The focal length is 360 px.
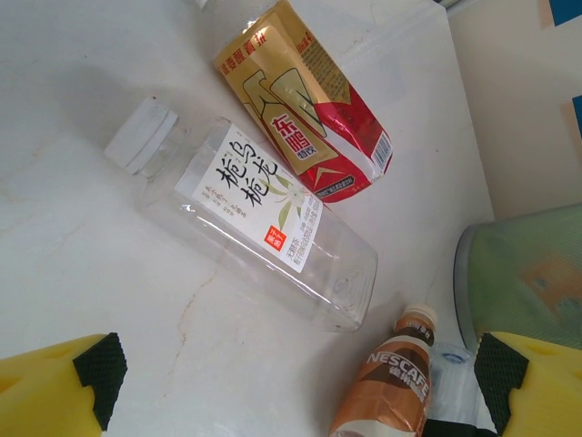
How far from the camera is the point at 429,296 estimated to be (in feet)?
1.330

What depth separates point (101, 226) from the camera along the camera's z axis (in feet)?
0.628

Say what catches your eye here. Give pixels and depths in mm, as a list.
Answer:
- white-cap bottle (273, 228): 206 mm

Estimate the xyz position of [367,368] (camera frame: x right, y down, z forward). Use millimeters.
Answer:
(58, 114, 271)

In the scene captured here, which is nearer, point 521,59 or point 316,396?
point 316,396

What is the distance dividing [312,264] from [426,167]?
0.292 metres

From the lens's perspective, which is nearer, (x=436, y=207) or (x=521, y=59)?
(x=436, y=207)

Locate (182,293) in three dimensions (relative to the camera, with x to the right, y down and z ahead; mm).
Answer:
(-66, 46, 215)

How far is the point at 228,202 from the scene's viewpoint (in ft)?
0.623

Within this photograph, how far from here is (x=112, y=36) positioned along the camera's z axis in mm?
212

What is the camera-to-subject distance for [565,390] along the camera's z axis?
0.205ft

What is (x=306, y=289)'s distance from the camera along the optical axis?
0.721 feet

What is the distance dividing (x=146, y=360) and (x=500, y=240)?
1.434 ft

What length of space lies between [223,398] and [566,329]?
0.366m

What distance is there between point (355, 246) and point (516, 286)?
0.277 m

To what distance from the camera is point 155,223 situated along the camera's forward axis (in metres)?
0.211

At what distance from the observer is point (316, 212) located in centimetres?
23.3
